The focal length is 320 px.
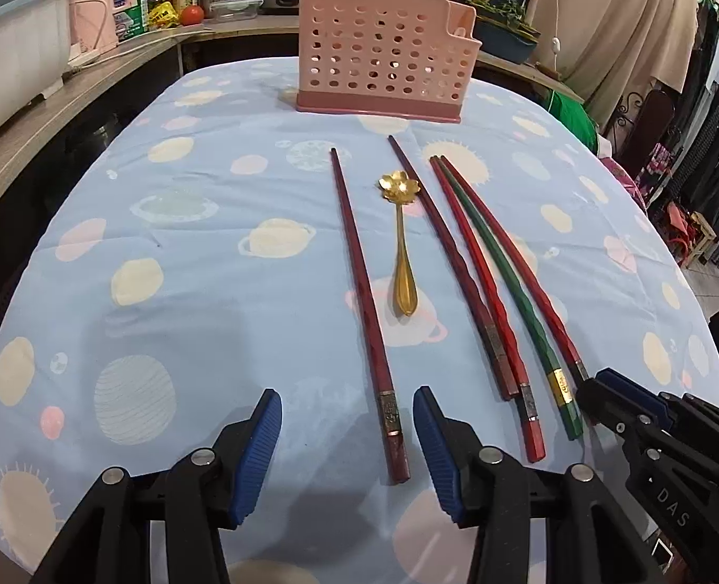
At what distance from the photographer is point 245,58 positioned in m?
0.641

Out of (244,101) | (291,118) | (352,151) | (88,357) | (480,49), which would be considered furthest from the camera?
(480,49)

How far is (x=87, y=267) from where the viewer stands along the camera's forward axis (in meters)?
0.154

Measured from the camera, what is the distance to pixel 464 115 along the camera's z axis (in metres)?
0.342

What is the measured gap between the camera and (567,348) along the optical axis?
6.31 inches

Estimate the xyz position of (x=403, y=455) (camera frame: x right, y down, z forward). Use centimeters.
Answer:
(1.9, 6.7, 12.1)

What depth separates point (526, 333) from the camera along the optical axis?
167mm

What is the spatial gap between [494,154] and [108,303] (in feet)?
1.138

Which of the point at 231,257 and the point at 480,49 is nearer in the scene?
the point at 231,257

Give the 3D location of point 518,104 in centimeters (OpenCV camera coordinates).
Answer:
(28.2, -33.3, 45.0)

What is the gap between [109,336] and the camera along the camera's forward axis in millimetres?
132

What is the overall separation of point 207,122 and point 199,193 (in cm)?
13.0

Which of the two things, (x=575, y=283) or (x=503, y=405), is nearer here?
(x=503, y=405)

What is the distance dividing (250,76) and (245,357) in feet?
1.386

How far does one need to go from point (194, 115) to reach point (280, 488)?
0.355 meters

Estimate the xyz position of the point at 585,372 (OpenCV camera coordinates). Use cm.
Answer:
(13.3, 4.5, 15.1)

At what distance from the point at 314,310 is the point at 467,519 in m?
0.118

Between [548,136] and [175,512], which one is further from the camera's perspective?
[548,136]

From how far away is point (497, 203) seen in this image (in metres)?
0.235

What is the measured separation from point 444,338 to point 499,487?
9.9cm

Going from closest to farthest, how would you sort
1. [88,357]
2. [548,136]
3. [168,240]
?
1. [88,357]
2. [168,240]
3. [548,136]

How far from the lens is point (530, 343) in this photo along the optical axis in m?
0.163

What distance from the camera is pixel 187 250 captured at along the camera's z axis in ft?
0.561
